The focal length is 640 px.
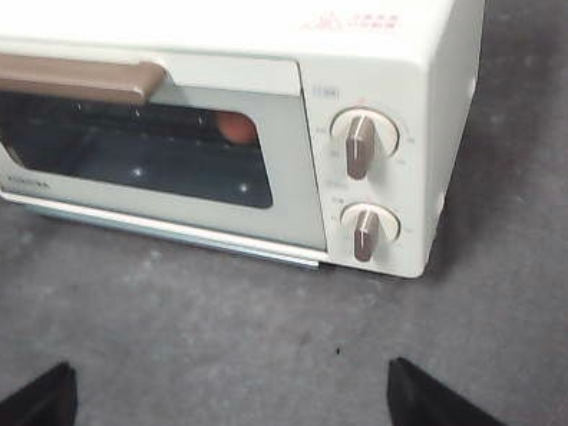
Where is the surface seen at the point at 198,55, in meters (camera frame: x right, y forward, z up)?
(-0.046, 0.346, 0.085)

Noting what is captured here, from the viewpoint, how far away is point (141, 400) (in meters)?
0.43

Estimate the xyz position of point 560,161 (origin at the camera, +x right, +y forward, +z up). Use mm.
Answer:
(212, 521, 40)

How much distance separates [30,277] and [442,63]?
0.36 m

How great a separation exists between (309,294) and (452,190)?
144 millimetres

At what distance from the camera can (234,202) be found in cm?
44.8

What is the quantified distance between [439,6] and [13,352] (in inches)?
14.75

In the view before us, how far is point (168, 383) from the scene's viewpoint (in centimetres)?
43.6

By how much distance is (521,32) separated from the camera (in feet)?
2.07

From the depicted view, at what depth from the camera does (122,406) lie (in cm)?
43.0

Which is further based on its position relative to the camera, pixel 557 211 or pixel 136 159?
pixel 136 159

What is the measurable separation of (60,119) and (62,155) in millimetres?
32

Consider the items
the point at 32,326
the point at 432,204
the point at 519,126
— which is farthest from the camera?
the point at 519,126

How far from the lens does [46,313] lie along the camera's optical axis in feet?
1.61

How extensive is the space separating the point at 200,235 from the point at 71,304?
0.382 ft

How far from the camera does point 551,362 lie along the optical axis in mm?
414

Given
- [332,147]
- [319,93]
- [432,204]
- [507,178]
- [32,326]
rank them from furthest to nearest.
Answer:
[507,178] > [32,326] > [432,204] > [332,147] > [319,93]

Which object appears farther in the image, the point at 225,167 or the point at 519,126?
the point at 519,126

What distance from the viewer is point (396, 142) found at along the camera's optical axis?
34.6cm

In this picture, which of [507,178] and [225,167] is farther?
[507,178]

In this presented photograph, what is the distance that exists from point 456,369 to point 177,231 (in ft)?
0.73

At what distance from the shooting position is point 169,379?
43.9cm

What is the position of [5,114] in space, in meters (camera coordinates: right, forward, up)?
(-0.220, 0.497, 0.078)
